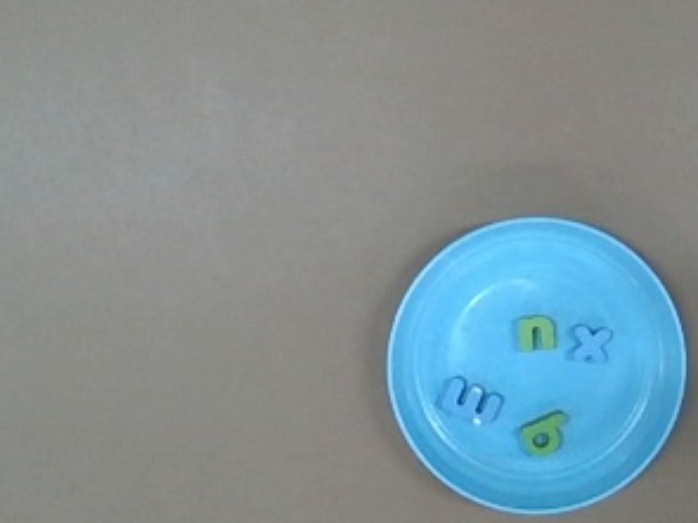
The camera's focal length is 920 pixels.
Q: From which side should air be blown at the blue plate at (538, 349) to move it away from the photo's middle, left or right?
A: left
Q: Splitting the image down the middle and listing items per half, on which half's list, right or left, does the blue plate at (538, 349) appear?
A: right
